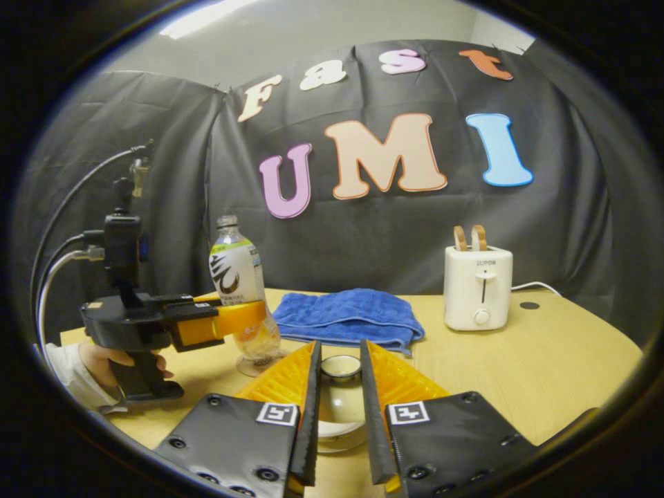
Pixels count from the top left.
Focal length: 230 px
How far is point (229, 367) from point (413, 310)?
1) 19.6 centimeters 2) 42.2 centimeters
2) 42.2 centimeters
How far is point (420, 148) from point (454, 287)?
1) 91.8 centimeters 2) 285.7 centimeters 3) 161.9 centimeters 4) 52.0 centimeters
4) 52.0 centimeters
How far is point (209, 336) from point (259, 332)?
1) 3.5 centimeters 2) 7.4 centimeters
2) 7.4 centimeters
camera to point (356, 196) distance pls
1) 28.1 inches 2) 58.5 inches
1) 28.1 inches
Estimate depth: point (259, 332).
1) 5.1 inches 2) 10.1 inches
2) 10.1 inches
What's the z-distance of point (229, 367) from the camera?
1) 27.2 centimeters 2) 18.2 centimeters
1) 27.2 centimeters
